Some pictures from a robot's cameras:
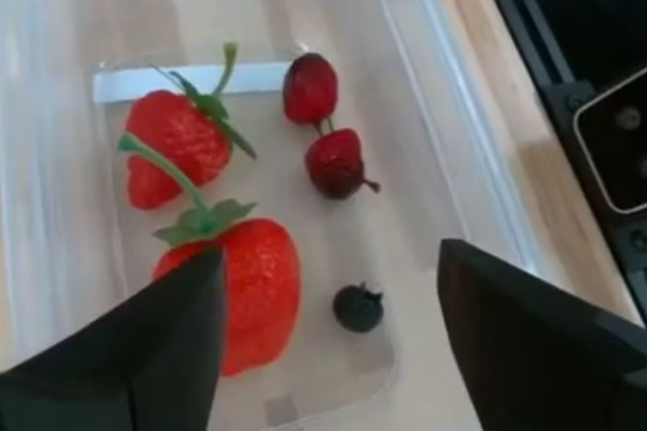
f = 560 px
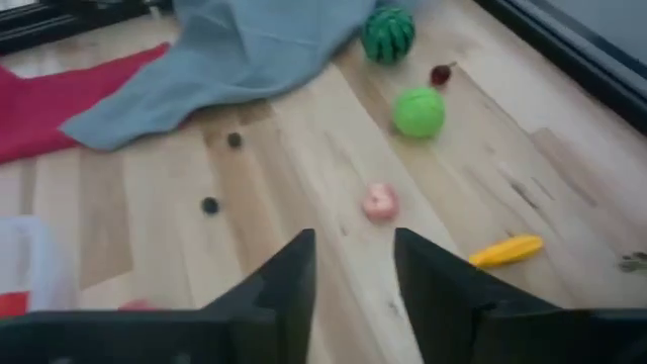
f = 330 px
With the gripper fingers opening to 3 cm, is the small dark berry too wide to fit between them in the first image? Nope
